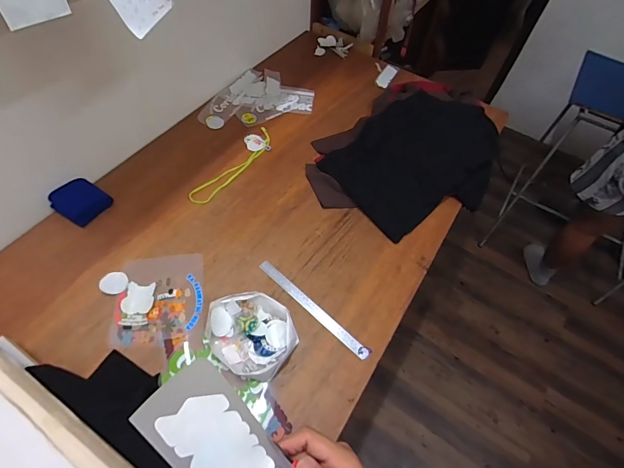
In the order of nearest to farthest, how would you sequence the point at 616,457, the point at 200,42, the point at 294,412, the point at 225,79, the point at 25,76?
the point at 294,412, the point at 25,76, the point at 200,42, the point at 225,79, the point at 616,457

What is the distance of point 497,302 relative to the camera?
1.75 meters

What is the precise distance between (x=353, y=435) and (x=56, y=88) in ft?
4.81

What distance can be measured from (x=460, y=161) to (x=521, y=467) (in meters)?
1.20

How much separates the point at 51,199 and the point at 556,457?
200.7 centimetres

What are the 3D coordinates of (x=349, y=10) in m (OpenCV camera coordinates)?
(0.150, -0.903, 1.429)

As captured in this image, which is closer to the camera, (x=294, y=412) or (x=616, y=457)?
(x=294, y=412)

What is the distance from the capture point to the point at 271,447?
0.946 ft

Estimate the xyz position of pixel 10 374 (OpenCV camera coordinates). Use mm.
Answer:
(-490, 228, 576)

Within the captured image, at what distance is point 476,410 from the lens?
4.708 feet

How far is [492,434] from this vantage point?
1.40 meters

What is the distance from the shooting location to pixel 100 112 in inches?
39.40

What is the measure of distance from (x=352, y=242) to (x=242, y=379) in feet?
1.42

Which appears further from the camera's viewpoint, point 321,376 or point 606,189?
point 606,189

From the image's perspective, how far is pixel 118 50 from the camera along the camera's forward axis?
0.96 metres

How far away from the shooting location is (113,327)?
785mm

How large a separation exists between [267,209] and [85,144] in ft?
1.80

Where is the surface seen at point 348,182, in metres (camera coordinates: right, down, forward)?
(0.114, -0.159, 1.099)

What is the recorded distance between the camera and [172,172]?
1046 mm

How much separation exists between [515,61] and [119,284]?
8.308 ft

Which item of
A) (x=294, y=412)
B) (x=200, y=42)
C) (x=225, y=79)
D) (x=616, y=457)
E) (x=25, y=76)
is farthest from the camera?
(x=616, y=457)

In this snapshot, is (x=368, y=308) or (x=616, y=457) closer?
(x=368, y=308)

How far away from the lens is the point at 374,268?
914mm
